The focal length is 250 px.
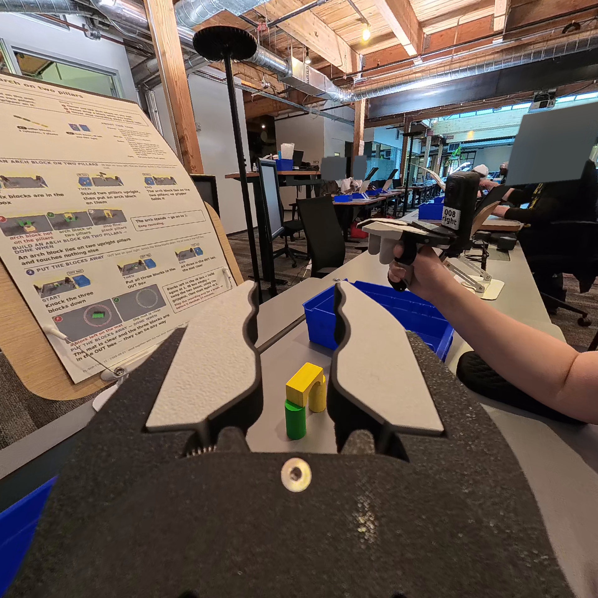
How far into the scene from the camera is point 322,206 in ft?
5.401

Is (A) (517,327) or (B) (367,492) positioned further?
(A) (517,327)

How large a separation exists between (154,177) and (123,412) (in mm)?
474

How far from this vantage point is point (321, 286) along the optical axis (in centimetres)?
95.0

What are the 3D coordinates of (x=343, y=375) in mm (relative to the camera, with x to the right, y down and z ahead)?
(13, 23, 75)

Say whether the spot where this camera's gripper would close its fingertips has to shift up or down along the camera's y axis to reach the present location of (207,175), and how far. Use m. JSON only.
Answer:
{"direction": "up", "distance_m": 0.470}

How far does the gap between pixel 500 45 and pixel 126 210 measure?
6311 millimetres

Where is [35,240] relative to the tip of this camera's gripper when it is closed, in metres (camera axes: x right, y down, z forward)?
(-0.312, -0.062, 0.154)

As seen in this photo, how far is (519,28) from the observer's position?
146.79 inches

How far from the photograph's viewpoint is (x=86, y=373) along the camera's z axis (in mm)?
314

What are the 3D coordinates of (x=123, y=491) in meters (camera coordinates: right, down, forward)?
(-0.035, 0.038, 0.050)

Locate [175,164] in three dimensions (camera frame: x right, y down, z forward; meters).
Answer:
(-0.228, -0.248, 0.463)

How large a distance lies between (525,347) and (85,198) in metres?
0.687

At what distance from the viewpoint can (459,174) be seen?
14.13 inches

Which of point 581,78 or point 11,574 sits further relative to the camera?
point 581,78

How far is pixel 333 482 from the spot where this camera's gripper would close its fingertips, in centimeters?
10.5

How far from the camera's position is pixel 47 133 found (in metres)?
0.343

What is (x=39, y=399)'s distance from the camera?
1454mm

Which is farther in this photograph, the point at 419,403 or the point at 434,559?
the point at 419,403

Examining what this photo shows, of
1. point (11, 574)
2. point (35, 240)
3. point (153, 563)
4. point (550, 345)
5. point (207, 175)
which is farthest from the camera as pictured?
point (207, 175)

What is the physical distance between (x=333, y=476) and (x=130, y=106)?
2.144ft

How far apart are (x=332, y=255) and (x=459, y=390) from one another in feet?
5.448

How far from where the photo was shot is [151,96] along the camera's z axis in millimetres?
3722

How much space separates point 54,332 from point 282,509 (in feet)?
1.233

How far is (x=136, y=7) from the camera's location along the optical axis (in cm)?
225.3

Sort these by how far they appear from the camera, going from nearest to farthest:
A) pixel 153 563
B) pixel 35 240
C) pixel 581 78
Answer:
pixel 153 563
pixel 35 240
pixel 581 78

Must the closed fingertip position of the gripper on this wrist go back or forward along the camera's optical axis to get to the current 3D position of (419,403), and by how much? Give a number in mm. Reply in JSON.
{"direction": "back", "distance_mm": 77}
